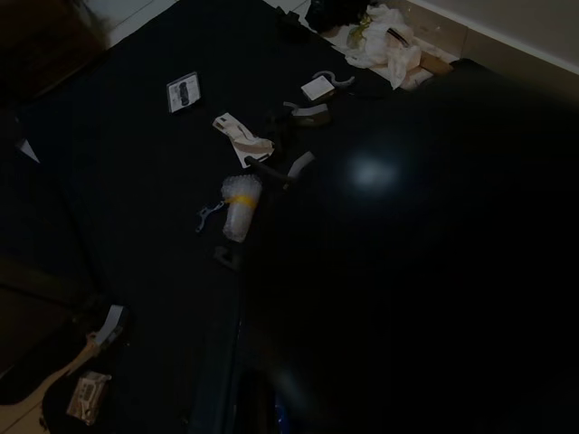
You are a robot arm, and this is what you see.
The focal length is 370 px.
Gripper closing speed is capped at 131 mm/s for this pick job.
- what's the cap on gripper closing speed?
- 131 mm/s
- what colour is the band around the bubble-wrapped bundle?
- yellow-orange
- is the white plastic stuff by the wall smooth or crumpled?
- crumpled
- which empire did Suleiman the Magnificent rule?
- Suleiman the Magnificent ruled the Ottoman Empire.
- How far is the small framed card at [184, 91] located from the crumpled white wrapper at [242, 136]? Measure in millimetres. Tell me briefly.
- Somewhere around 309 millimetres.
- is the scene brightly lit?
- No, the scene is quite dark.
